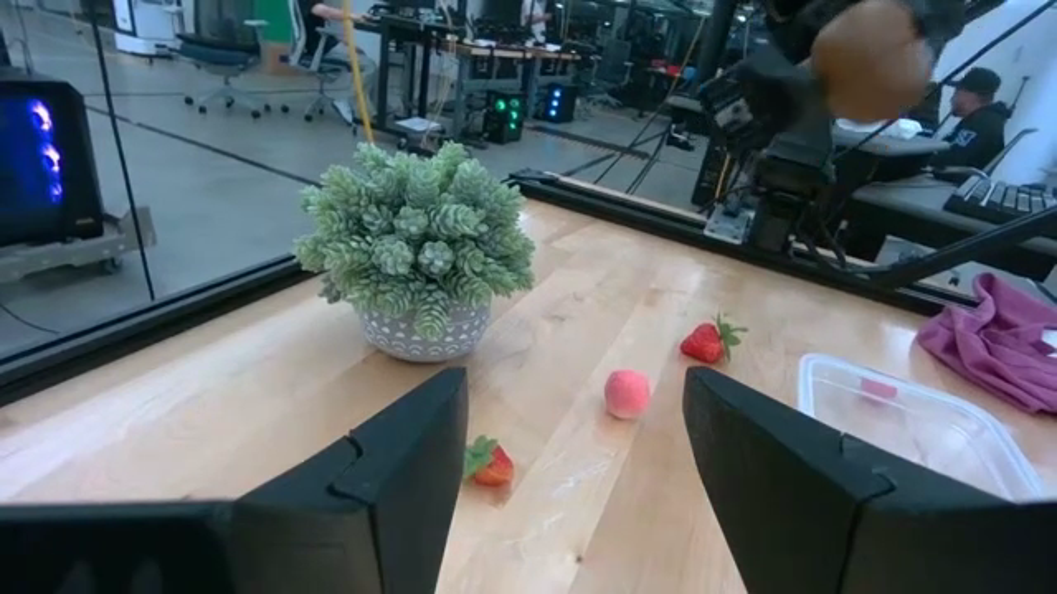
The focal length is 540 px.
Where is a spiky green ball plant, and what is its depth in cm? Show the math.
Position in the image: (417, 248)
Edge pixels: (296, 241), (530, 241)
Span in the image = 530 - 296 = 234 px
Actual span ≈ 14.5 cm
Depth = focal length · actual span / span in the image = 540 · 14.5 / 234 = 33.5 cm
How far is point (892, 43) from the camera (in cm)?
26.9
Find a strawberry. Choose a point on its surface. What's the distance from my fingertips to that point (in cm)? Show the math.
Where the fingertips would meet: pixel (582, 395), depth ≈ 11.0 cm
Strawberry: pixel (486, 462), depth ≈ 28.0 cm
Forward = object depth - fingertip depth = 28.0 - 11.0 = 17.0 cm
Right of the fingertips ≈ -3.4 cm
Down from the fingertips ≈ 6.5 cm
Distance = √(forward² + right² + down²) = √(17.0² + (-3.4)² + 6.5²) = 18.5 cm
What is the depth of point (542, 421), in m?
0.342
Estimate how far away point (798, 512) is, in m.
0.069
